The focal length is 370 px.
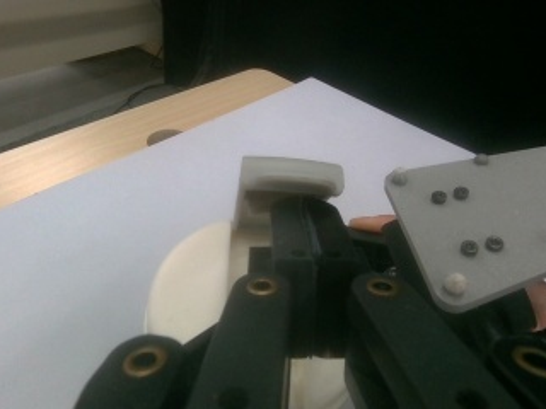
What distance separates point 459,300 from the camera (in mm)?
94

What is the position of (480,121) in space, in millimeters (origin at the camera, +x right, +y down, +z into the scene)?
(378, -151, 681)

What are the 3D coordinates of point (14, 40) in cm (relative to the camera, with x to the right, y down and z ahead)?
(-86.1, -54.8, 120.3)

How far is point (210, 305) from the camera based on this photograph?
0.125 m

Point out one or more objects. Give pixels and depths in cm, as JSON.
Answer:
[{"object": "white table", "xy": [57, 273], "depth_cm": 25.4}]

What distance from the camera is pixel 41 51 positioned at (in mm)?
1292

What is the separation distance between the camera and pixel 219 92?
0.522 m

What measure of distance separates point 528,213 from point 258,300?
89mm

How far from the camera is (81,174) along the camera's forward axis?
1.185 ft

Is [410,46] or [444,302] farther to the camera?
[410,46]

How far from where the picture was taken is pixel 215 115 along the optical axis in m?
0.480

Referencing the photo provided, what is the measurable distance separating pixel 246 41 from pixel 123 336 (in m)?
1.050

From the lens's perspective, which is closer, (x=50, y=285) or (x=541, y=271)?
(x=541, y=271)

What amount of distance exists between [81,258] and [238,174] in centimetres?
15.9

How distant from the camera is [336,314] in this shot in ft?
0.265

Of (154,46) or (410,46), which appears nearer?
(410,46)

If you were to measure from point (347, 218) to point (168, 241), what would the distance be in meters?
0.160

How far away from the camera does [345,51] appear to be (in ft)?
2.734
